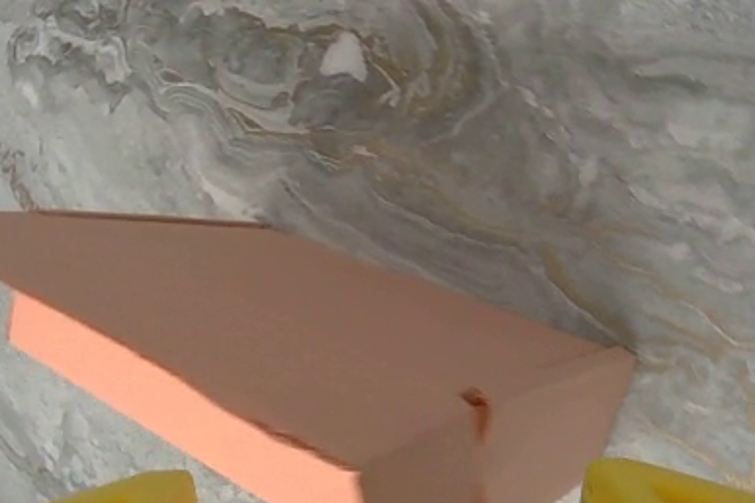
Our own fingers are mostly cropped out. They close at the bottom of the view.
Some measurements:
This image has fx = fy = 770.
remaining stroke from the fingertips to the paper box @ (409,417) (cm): 3
